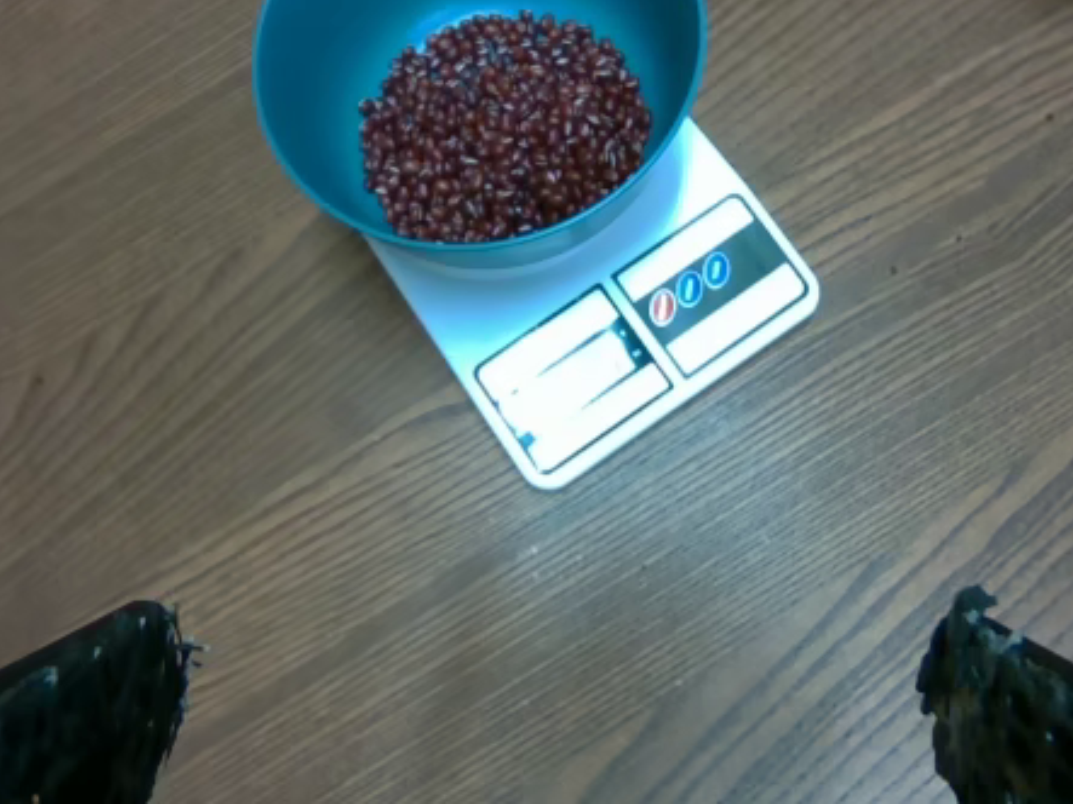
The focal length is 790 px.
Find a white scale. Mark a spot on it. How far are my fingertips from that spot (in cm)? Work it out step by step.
Where the fingertips would meet: at (557, 649), depth ≈ 9.5 cm
White scale: at (592, 335), depth ≈ 34.2 cm
Forward = object depth - fingertip depth = 34.2 - 9.5 = 24.7 cm
Right of the fingertips ≈ 1.3 cm
Down from the fingertips ≈ -4.9 cm
Straight-line distance = sqrt(forward^2 + right^2 + down^2) = sqrt(24.7^2 + 1.3^2 + (-4.9)^2) = 25.2 cm
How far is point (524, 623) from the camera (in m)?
0.334
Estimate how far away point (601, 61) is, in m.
0.340
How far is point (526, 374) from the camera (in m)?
0.341
